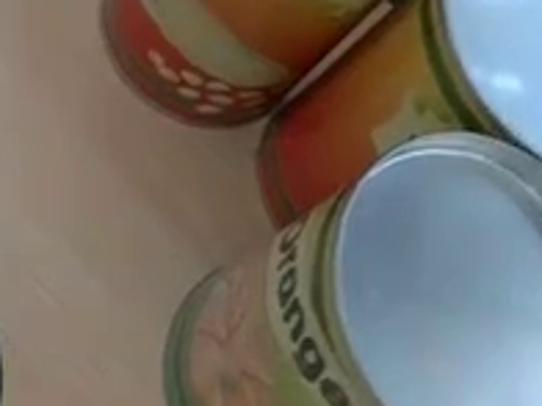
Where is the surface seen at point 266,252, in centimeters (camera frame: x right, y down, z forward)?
(-0.1, 1.1, 20.2)

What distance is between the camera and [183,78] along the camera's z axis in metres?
0.253

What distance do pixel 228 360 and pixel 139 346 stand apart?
4.8cm

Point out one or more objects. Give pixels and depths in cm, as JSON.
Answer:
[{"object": "orange-labelled can", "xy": [421, 341], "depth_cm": 17.3}]

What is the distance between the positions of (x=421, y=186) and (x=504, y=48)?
45 millimetres

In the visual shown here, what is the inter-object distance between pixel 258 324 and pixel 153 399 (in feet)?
0.216

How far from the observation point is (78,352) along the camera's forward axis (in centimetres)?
23.9

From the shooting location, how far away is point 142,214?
259 mm

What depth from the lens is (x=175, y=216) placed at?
0.263 metres

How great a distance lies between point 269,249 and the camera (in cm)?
20.0

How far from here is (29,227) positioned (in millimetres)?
244

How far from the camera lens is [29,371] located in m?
0.232

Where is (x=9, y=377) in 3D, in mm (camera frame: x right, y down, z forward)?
(-68, 45, 230)

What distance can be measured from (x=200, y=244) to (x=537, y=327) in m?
0.109

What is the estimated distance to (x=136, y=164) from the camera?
264 mm
